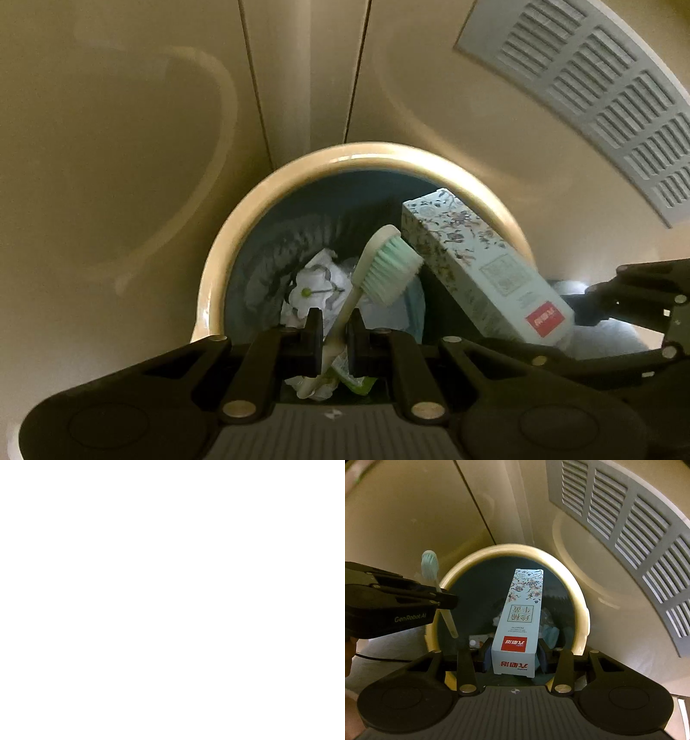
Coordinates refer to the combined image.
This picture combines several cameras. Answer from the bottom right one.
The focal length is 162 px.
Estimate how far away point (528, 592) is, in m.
0.167
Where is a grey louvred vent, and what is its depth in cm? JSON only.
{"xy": [625, 531], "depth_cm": 8.9}
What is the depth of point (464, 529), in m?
0.243
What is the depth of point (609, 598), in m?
0.166
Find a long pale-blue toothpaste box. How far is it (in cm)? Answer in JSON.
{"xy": [519, 615], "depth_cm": 14.4}
